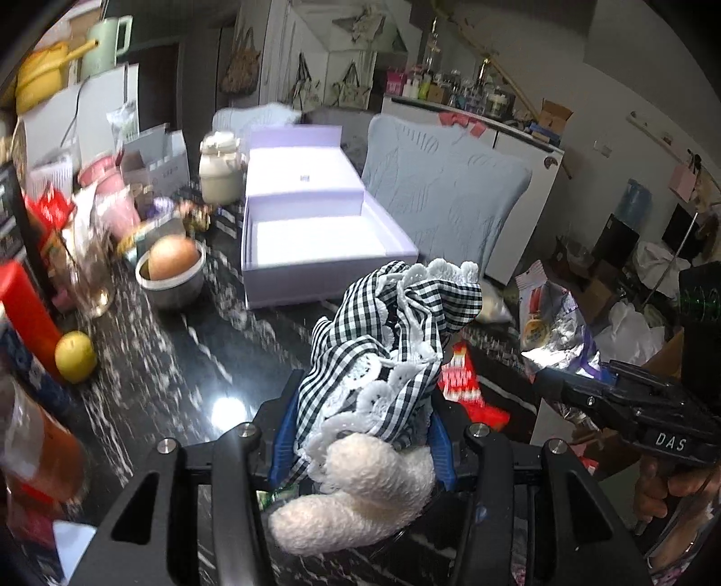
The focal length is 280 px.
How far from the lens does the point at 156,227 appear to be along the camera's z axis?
1.119 ft

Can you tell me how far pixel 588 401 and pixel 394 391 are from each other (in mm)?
120

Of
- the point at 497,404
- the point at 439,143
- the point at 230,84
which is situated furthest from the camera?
the point at 230,84

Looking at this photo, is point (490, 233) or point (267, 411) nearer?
point (267, 411)

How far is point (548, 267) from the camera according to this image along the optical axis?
203.1 cm

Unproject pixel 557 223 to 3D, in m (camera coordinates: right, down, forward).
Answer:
(1.821, -0.749, 1.985)

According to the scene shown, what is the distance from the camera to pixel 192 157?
9.060 ft

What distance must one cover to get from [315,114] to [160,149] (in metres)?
1.849

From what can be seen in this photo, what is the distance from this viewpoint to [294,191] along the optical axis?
0.452m

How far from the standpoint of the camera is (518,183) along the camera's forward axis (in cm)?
51.7

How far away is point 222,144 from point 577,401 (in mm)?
625

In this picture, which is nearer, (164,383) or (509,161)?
(164,383)

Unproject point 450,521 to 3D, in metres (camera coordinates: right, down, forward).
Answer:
(0.077, 0.182, 0.170)

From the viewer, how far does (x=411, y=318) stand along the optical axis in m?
0.092

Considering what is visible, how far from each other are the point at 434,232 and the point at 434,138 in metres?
0.265

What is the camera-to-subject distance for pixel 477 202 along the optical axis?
0.593 m

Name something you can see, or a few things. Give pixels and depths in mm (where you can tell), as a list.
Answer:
- open lilac box (315, 235): 455 mm
- yellow fruit (76, 355)
- black marble table (189, 360): 252 mm
- cream jar (221, 169): 455 mm
- red packet (459, 383): 264 mm

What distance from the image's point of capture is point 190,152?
107.38 inches
